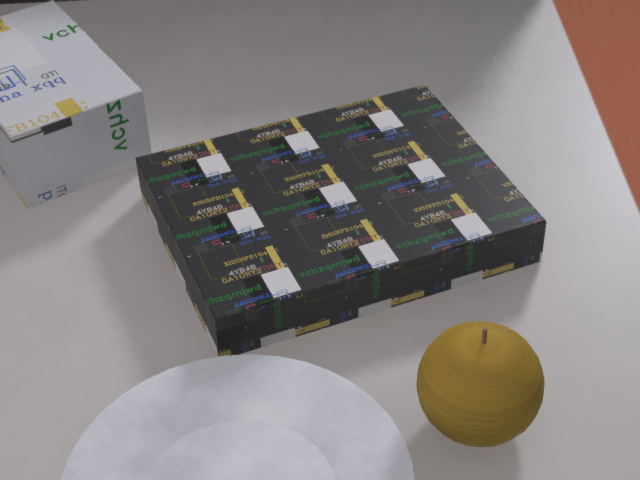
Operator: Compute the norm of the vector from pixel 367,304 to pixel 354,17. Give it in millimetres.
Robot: 371 mm.
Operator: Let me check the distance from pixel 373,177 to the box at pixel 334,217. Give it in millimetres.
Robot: 49 mm.
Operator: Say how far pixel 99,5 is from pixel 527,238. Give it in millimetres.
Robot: 489 mm.
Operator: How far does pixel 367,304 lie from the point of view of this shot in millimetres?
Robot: 720 mm.
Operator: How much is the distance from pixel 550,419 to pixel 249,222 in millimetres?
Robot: 225 mm.
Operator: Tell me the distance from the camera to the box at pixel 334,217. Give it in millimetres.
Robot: 745 mm.
